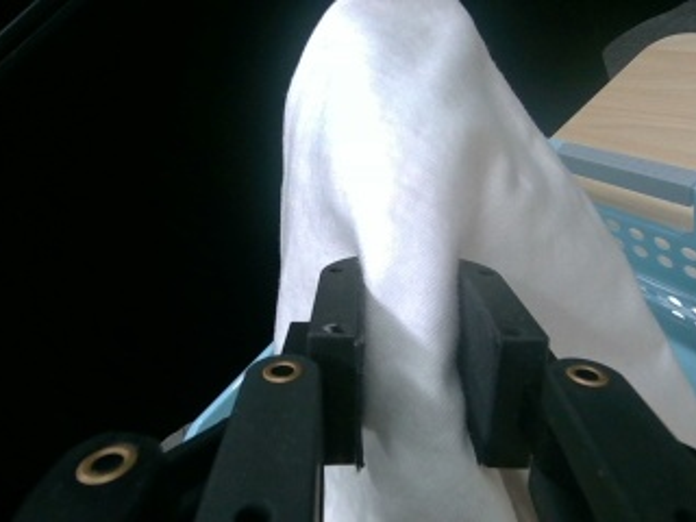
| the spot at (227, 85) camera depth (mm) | 795 |
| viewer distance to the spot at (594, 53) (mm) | 1199 |
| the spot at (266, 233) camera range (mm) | 944 |
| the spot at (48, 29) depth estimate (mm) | 669 |
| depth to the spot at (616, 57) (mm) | 1223 |
